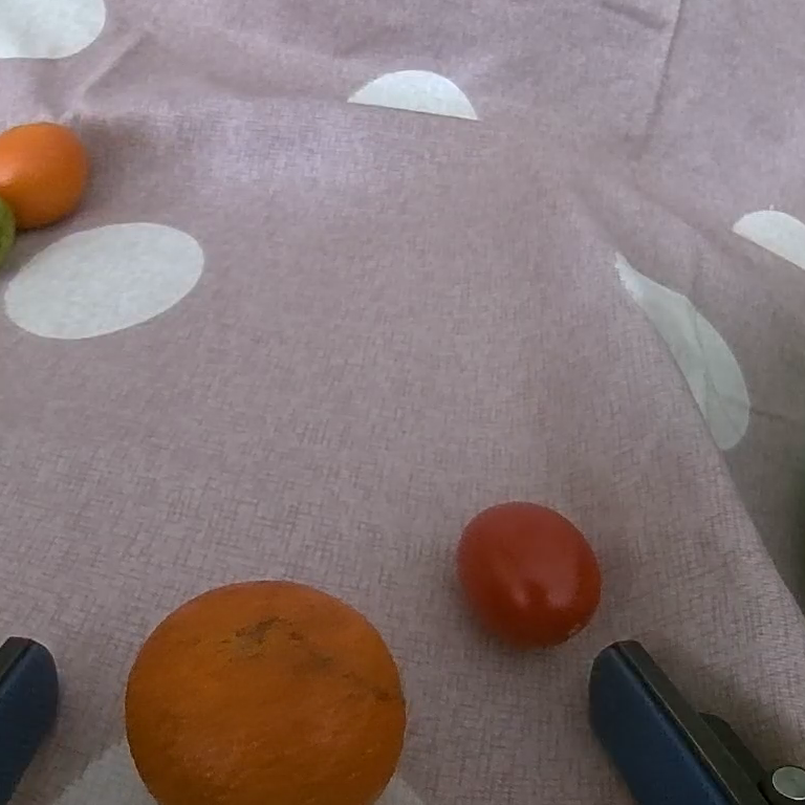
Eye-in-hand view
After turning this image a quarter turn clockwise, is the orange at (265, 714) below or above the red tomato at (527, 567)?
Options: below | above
above
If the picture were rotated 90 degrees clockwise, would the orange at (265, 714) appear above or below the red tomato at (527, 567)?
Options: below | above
above
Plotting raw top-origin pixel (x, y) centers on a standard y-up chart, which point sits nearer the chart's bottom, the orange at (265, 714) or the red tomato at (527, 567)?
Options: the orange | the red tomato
the red tomato
